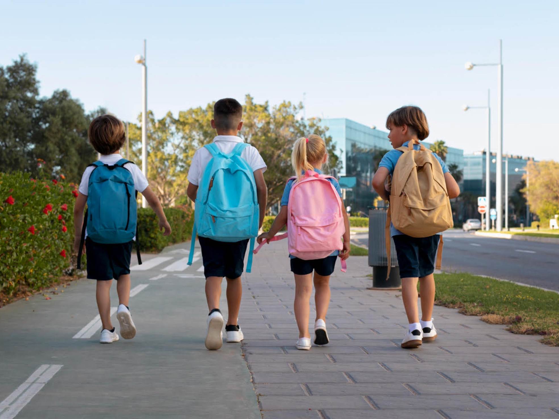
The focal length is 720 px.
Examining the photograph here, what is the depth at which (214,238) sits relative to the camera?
553 centimetres

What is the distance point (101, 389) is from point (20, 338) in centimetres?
216

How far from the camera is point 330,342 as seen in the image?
601cm

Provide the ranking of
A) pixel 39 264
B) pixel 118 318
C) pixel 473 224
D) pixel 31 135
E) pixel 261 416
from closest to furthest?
pixel 261 416 → pixel 118 318 → pixel 39 264 → pixel 31 135 → pixel 473 224

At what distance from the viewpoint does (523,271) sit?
15.6 m

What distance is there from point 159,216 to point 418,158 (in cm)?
216

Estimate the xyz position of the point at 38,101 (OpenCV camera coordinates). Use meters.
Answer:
(-16.19, -7.27, 48.21)

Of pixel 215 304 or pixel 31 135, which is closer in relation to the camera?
pixel 215 304

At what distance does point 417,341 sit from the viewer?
18.4 feet

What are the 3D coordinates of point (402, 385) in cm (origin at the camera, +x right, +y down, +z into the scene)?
(76, 109, 442)

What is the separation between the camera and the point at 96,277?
5.92 metres

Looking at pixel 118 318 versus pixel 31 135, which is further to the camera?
pixel 31 135

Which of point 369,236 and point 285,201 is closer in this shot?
point 285,201

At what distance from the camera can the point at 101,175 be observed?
5.83 metres

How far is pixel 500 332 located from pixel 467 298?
2.28 m

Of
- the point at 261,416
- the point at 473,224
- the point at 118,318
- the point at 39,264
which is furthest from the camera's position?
the point at 473,224

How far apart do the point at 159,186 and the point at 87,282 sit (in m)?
38.4

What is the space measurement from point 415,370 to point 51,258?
21.5ft

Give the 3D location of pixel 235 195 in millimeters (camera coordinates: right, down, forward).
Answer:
(-336, -104, 5544)

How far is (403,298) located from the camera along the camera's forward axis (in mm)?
5801

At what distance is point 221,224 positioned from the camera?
548 centimetres

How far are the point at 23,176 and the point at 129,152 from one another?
45.4 meters

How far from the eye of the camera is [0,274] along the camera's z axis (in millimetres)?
8057
